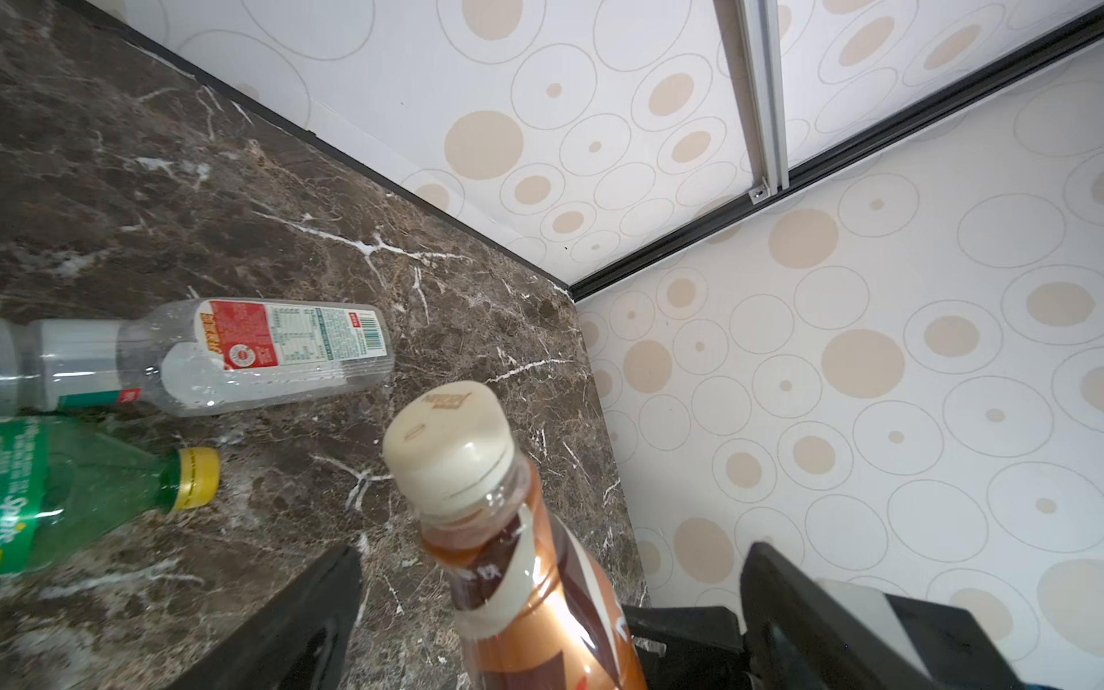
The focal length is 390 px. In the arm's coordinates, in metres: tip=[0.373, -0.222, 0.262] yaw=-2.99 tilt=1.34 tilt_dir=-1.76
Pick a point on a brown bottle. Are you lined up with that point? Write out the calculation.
Brown bottle: at (542, 628)
Where the gripper would land, going straight down: (502, 571)
Error right in the image ≈ 0.022 m
Error up in the image ≈ -0.010 m
Image right, in the arm's axes = (cos(yaw), sin(yaw)) = (cos(-2.99), sin(-2.99)) = (-0.989, -0.151)
Image up, in the arm's axes = (-sin(yaw), cos(yaw)) = (0.151, -0.989)
Move = error right · image right + error up · image up = 0.022 · (-0.989, -0.151) + (-0.010) · (0.151, -0.989) = (-0.023, 0.007) m
Target = tip + move = (0.373, -0.222) + (-0.023, 0.007) = (0.350, -0.215) m
Length of the move = √((-0.023)² + 0.007²) = 0.024 m
Lined up (within 0.02 m)? 0.024 ≥ 0.02, so no
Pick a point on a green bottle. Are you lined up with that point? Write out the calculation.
Green bottle: at (105, 492)
Where the gripper would land, going straight down: (502, 571)
Error right in the image ≈ -0.058 m
Error up in the image ≈ 0.041 m
Image right, in the arm's axes = (cos(yaw), sin(yaw)) = (cos(-2.99), sin(-2.99)) = (-0.989, -0.151)
Image up, in the arm's axes = (-sin(yaw), cos(yaw)) = (0.151, -0.989)
Move = error right · image right + error up · image up = -0.058 · (-0.989, -0.151) + 0.041 · (0.151, -0.989) = (0.064, -0.032) m
Target = tip + move = (0.373, -0.222) + (0.064, -0.032) = (0.437, -0.254) m
Length of the move = √(0.064² + (-0.032)²) = 0.072 m
Lined up (within 0.02 m)? 0.072 ≥ 0.02, so no
